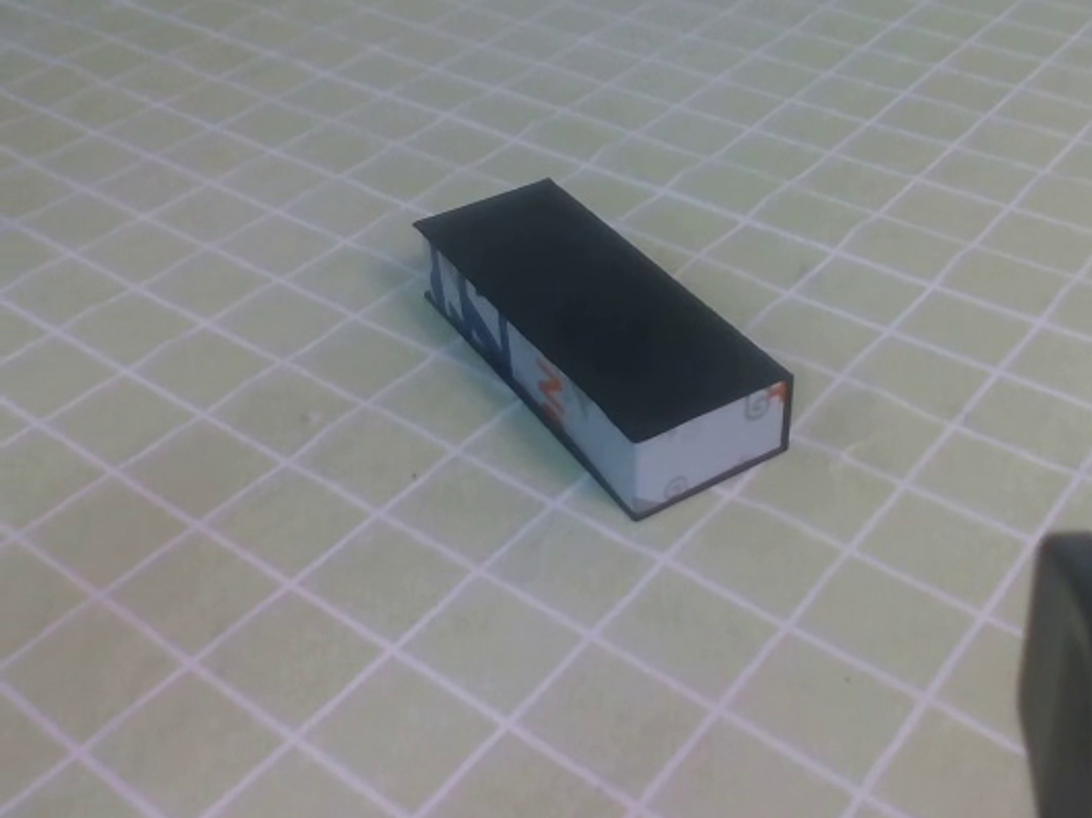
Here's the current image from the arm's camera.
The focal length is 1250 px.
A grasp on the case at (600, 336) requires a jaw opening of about 7 cm.
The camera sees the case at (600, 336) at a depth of 45 cm.
